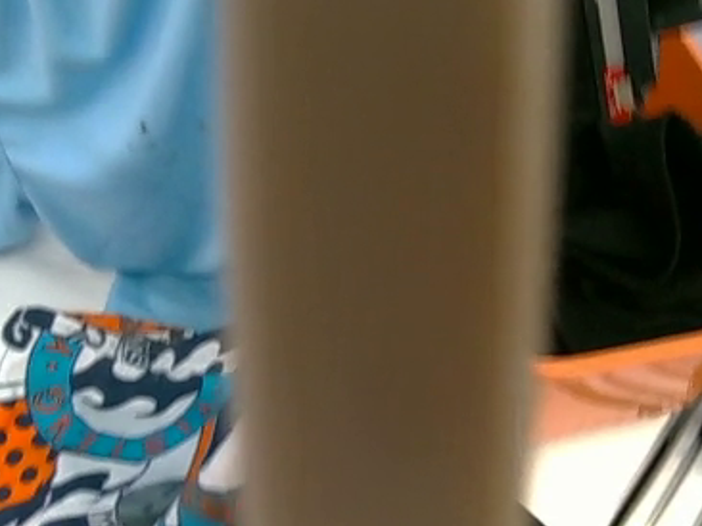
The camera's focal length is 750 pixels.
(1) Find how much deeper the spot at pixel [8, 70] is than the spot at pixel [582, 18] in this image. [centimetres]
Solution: 17.8 centimetres more distance.
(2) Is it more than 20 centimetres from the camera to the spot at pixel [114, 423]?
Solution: Yep
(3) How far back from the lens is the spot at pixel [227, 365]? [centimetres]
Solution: 56.6 centimetres.
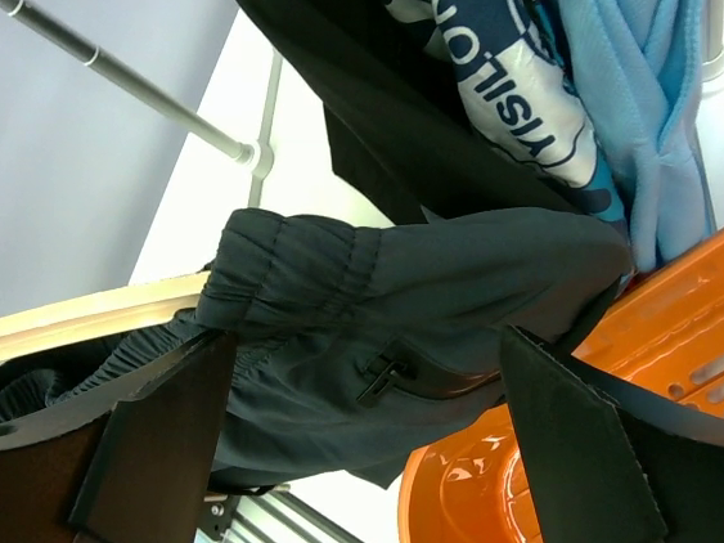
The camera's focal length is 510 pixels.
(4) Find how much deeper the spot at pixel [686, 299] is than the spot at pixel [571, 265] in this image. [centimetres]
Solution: 14.0 centimetres more distance.
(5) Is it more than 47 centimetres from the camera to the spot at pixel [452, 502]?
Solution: Nope
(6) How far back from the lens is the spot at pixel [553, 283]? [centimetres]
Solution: 16.0 centimetres.
